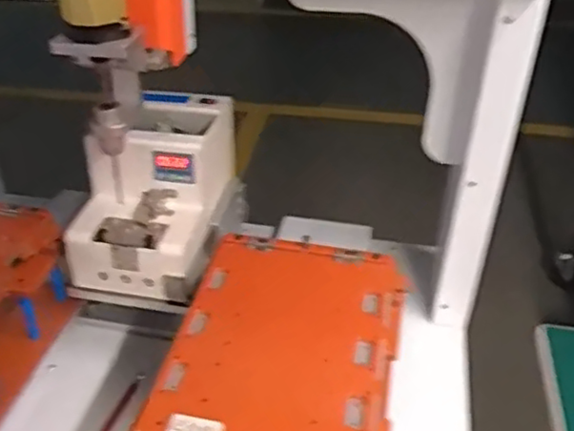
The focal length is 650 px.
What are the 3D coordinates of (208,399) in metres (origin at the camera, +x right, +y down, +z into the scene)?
(-0.059, 0.137, 0.477)

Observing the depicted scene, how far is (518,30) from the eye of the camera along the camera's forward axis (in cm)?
60.7

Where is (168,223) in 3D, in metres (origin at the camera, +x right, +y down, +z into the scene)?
(-0.125, 0.009, 0.676)

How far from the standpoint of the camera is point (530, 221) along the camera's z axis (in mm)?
2091

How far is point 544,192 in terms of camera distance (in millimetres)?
2079

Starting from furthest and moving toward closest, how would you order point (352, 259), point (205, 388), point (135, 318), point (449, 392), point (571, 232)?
point (571, 232) → point (135, 318) → point (449, 392) → point (352, 259) → point (205, 388)

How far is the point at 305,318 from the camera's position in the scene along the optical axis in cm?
55.5

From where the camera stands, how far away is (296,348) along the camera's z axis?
52.8cm

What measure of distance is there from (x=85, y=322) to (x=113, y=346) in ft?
0.149

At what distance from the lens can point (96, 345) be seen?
73.8 cm

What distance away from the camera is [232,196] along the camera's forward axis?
75.9 cm

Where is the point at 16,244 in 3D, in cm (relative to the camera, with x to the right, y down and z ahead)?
(-26.8, 2.9, 62.2)

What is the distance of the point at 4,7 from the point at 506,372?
124.6cm

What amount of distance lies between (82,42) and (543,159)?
5.954 feet

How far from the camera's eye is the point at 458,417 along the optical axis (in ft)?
2.236

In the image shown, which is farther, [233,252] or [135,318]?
[135,318]

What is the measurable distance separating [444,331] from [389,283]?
8.13 inches

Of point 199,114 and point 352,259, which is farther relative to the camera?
point 199,114

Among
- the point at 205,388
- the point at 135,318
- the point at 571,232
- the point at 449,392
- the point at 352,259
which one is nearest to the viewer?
the point at 205,388

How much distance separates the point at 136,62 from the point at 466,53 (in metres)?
0.336

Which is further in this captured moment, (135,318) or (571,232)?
(571,232)

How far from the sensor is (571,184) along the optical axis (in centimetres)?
203.2
